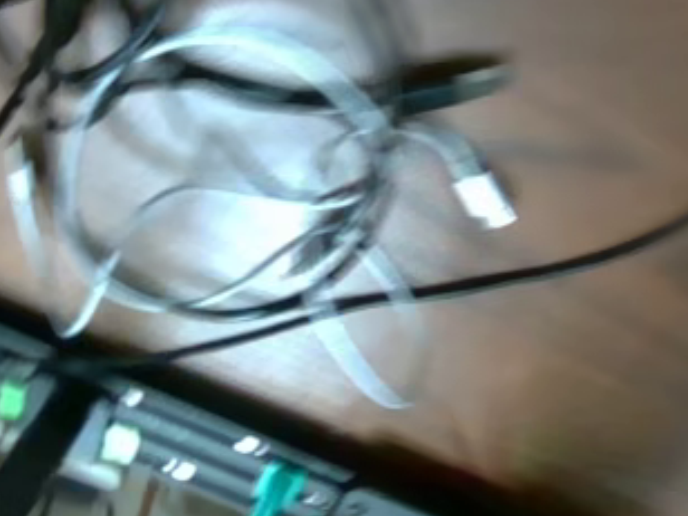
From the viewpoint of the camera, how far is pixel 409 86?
287 millimetres

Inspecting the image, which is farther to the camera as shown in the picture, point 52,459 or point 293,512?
point 293,512

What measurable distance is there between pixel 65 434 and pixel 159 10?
8.63 inches

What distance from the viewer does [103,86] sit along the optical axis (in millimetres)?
307

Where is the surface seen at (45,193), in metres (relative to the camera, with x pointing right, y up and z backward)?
(-0.141, 0.031, -0.341)

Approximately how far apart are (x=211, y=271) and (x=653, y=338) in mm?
208

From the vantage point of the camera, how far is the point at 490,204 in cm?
30.7

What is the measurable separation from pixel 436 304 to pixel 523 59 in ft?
0.39

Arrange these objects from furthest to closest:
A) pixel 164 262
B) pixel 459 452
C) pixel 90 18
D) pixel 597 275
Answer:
pixel 459 452 > pixel 164 262 > pixel 597 275 > pixel 90 18

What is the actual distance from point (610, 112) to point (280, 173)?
137 mm

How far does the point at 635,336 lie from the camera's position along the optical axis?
333 millimetres

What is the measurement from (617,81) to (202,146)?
0.17 m

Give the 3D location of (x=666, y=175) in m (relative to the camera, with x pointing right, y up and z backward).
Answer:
(0.130, 0.033, -0.291)

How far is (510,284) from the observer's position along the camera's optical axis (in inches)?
12.93

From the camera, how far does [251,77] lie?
295mm

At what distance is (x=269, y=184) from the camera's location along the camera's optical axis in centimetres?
32.0

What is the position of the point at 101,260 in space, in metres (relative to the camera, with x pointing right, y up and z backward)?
(-0.120, -0.001, -0.357)

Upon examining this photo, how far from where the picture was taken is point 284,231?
1.088 ft

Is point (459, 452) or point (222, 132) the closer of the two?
point (222, 132)

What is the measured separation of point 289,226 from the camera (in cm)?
33.0

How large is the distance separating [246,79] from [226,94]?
0.038ft

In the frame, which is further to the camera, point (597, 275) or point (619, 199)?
point (597, 275)

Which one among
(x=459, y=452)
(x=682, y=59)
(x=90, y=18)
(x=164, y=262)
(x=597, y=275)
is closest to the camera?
(x=682, y=59)
